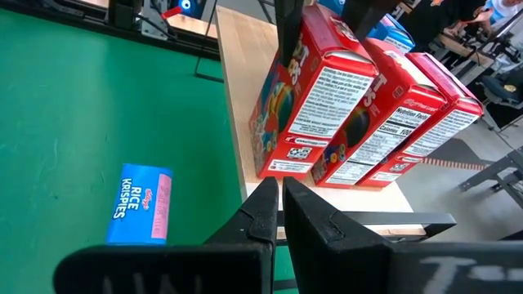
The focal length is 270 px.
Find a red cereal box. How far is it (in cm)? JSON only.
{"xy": [460, 111], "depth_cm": 20.7}
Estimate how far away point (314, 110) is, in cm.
17.7
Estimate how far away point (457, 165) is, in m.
2.602
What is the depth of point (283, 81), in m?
0.200
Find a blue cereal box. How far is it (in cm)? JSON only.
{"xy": [140, 211], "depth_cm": 19.5}
